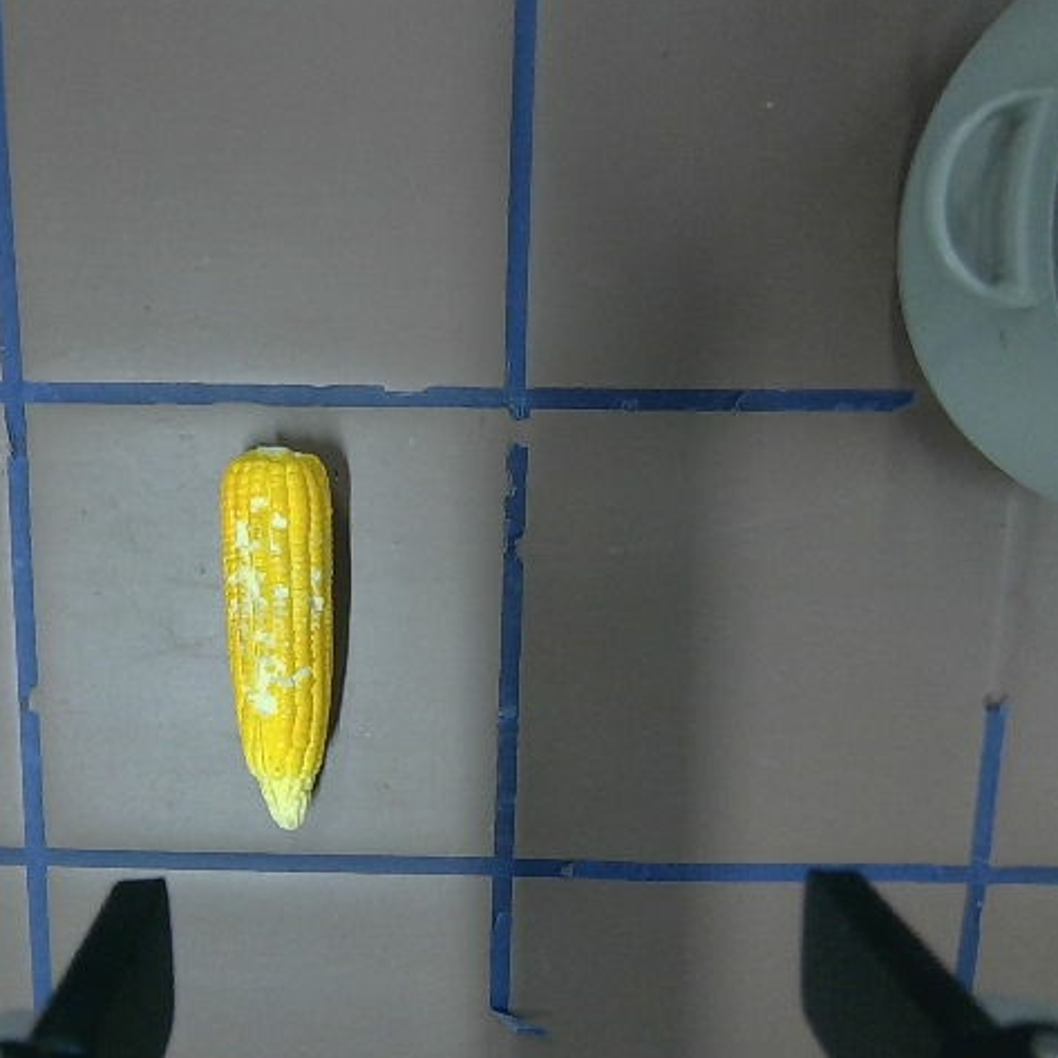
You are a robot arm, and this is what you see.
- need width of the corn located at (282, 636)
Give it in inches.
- 1.9 inches
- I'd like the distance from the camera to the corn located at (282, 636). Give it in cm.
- 47.5 centimeters
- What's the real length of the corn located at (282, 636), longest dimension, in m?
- 0.187 meters
